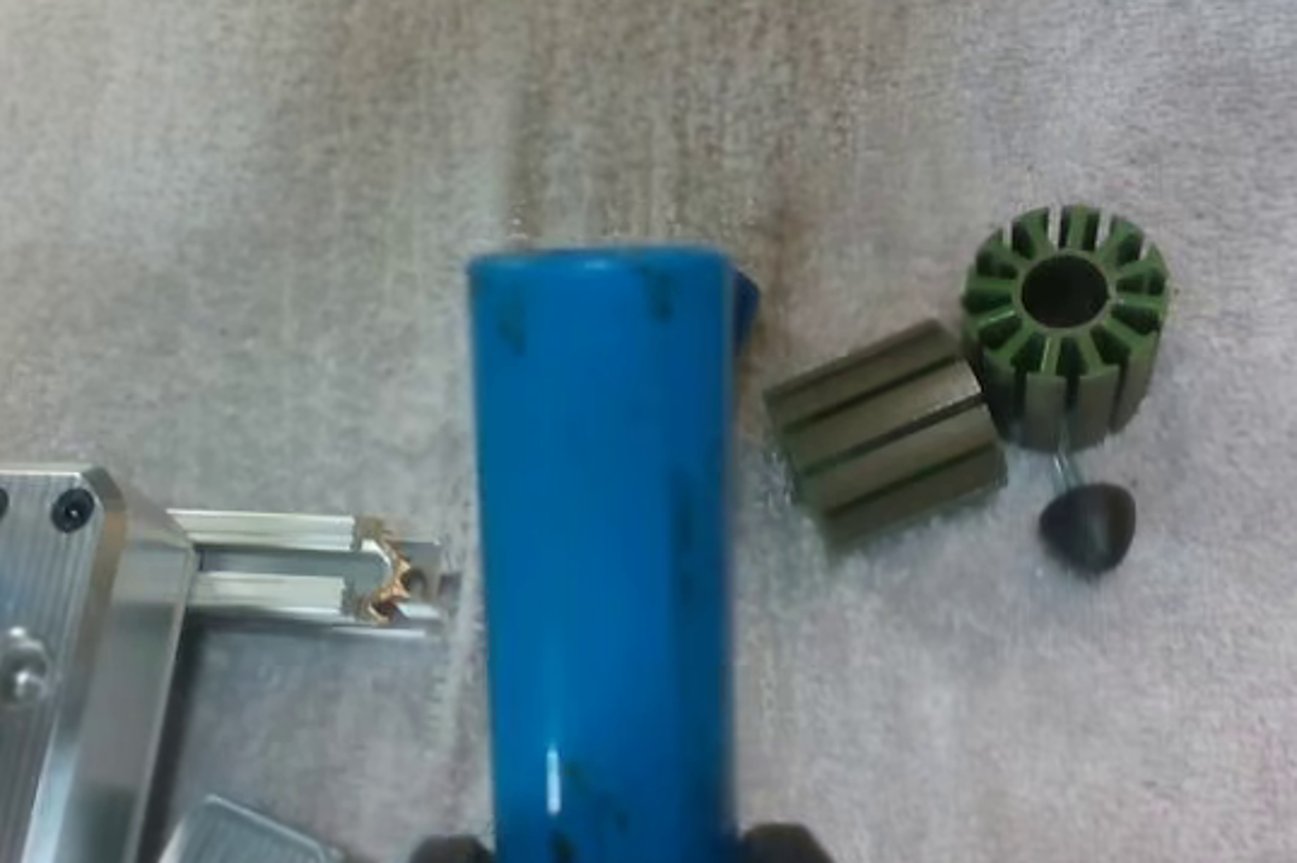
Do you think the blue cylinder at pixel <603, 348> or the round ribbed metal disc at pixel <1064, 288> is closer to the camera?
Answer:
It's the blue cylinder.
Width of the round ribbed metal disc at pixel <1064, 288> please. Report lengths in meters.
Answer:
Roughly 0.039 m.
